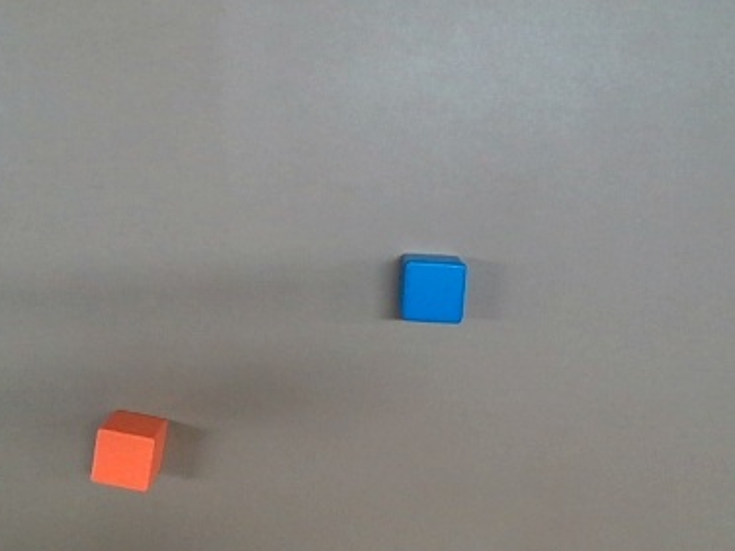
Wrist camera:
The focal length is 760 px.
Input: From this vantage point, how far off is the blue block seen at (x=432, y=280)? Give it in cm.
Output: Around 61.0 cm.
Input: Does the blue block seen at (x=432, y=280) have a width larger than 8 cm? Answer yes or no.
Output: No
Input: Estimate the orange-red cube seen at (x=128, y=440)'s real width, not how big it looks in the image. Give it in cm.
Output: That'd be about 5.4 cm.
